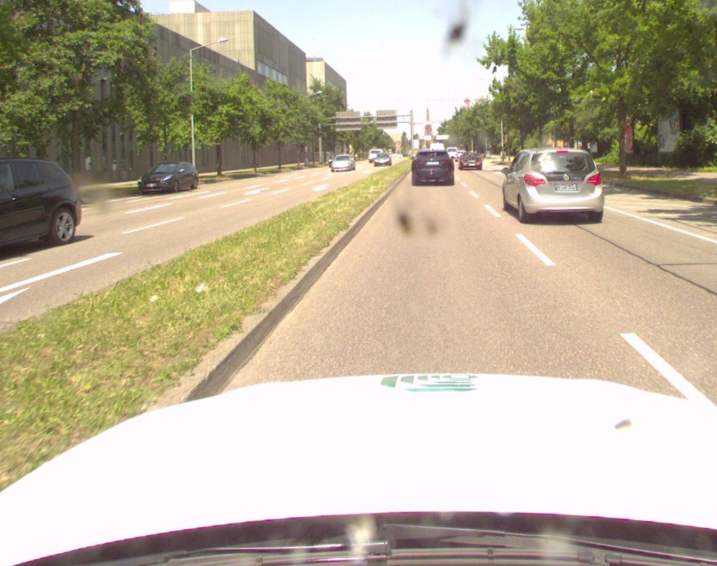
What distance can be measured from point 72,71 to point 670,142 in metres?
34.1

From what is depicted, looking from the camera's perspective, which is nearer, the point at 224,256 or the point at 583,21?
the point at 224,256

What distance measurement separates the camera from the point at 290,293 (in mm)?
6327

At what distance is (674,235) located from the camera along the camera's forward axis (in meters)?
10.0

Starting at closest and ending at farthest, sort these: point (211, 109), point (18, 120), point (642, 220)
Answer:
point (642, 220), point (18, 120), point (211, 109)

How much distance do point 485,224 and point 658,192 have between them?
33.3ft

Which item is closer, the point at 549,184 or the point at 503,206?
the point at 549,184

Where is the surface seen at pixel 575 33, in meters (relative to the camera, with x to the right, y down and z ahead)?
(9.93, -11.01, 24.80)

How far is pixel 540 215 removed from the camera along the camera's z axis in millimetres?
11978

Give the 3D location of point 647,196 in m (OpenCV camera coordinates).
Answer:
(9.09, -2.55, 17.82)

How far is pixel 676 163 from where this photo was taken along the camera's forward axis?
109ft

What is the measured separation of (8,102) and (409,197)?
17.8 meters

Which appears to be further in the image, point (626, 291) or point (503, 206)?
point (503, 206)

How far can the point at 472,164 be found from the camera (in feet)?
143

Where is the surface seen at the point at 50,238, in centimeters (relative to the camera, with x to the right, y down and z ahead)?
(-555, -88, 1170)

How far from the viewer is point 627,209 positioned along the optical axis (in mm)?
14157

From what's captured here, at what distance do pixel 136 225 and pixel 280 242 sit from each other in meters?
7.79

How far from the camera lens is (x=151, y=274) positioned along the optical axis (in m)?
7.00

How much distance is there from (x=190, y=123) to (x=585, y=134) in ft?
115

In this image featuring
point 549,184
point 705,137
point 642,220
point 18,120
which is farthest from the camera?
point 705,137

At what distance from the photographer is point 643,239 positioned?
31.8ft

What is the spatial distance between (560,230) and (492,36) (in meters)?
30.8

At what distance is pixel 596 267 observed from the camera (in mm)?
7560
